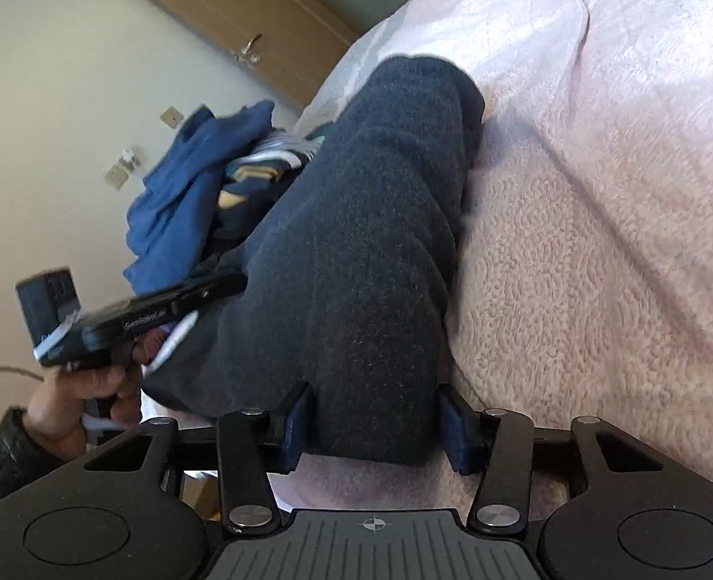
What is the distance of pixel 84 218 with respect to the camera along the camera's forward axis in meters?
1.418

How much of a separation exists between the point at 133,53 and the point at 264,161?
5.313 feet

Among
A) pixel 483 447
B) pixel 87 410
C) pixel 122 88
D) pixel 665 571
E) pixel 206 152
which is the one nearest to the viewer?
pixel 665 571

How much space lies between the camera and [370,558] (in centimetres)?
5.1

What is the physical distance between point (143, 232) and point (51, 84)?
59.17 inches

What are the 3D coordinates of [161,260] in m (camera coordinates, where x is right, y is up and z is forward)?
(-0.274, 0.042, 0.542)

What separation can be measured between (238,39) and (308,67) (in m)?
0.421

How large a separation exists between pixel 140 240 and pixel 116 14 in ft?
5.804

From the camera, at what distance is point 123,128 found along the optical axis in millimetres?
1515

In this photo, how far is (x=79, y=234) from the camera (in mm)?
1404

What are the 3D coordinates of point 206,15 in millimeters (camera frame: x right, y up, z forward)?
(-784, 1392, 1706)

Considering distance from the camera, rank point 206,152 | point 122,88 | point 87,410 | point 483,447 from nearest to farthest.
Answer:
point 483,447 → point 87,410 → point 206,152 → point 122,88

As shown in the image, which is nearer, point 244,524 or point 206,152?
point 244,524

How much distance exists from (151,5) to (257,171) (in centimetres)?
185.7

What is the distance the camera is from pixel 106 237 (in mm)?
1468

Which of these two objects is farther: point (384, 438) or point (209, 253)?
point (209, 253)

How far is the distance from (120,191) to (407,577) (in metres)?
1.819

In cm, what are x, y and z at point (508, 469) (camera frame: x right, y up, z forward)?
(2.8, -3.4, 7.0)

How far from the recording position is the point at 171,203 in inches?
22.06

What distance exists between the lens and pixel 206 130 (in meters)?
0.575

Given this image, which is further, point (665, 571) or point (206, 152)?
point (206, 152)

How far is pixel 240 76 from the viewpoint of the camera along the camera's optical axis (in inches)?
72.76

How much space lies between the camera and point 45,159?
51.74 inches
